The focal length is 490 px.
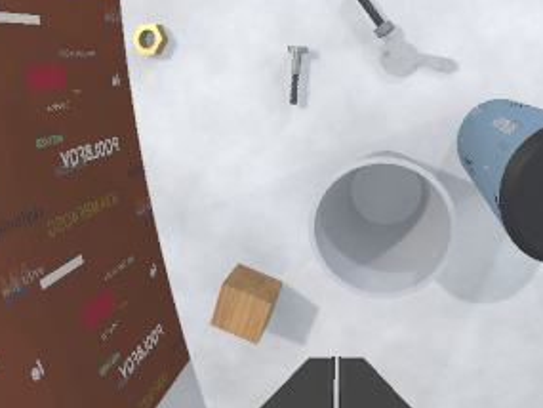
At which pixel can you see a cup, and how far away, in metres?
(382, 225), 0.294 metres

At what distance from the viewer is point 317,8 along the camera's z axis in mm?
274

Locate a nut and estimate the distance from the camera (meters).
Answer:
(141, 39), 0.301 meters

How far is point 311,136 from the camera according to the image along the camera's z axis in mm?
296

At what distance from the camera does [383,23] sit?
0.257 m

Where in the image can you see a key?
(408, 58)

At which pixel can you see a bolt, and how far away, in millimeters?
(296, 71), 280 millimeters

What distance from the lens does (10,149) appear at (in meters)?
0.623

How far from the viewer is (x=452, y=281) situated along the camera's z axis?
29.8 cm

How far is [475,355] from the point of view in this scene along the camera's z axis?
308 millimetres

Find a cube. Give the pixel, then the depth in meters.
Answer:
(246, 304), 0.301 meters

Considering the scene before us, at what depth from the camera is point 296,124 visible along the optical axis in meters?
0.297

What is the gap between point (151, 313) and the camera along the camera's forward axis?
0.958 m
